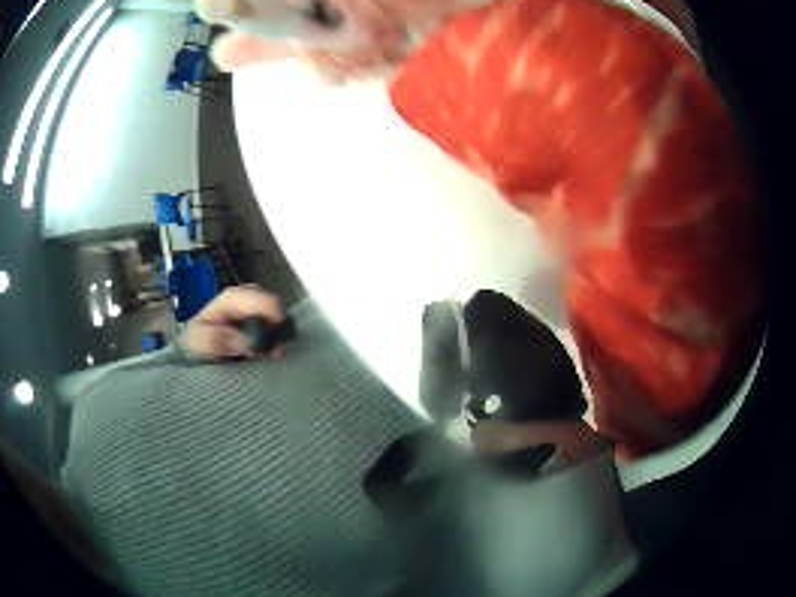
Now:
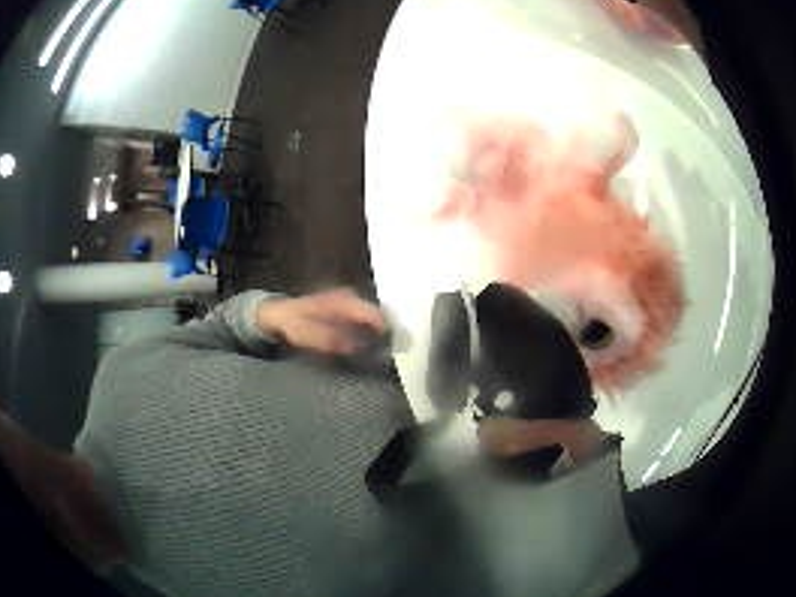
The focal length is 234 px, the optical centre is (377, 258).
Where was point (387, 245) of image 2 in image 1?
[253, 150]
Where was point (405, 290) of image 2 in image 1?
[271, 174]
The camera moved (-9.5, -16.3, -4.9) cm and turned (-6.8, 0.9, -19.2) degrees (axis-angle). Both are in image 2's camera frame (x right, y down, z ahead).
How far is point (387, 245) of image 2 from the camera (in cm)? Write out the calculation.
Match in image 1: (253, 150)
Lens distortion: too large to triangulate
Estimated depth ~ 24.7 cm
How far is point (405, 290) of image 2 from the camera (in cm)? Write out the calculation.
Match in image 1: (271, 174)
Lens distortion: too large to triangulate
Estimated depth ~ 23.6 cm
